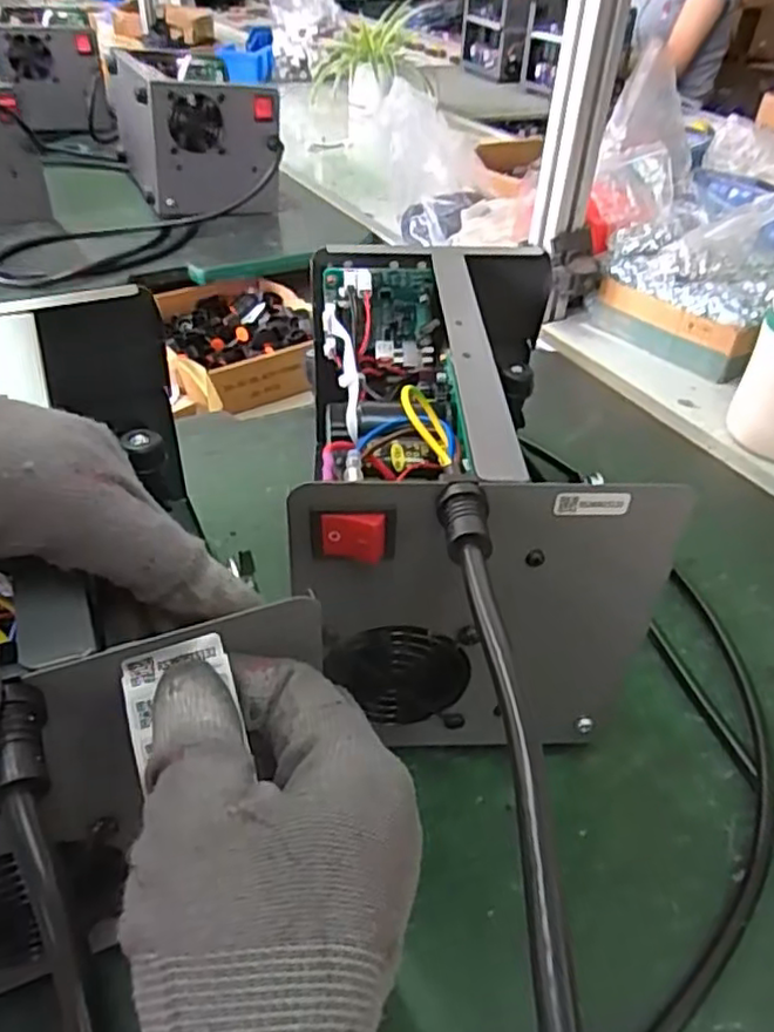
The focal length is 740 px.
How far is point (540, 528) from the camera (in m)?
0.34
